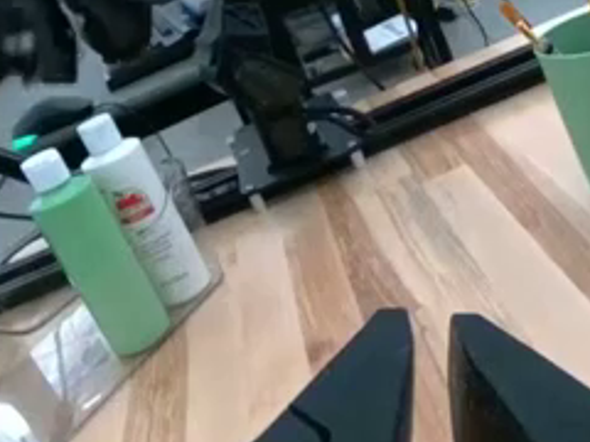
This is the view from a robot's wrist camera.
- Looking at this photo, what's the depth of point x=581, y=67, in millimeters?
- 478 mm.
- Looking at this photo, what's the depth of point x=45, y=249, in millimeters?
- 907 mm.
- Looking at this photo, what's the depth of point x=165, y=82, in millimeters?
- 1129 mm.
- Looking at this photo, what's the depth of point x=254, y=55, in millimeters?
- 749 mm.
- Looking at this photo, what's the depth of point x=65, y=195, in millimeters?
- 583 mm.
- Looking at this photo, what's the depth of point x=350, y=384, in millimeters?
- 80 mm.
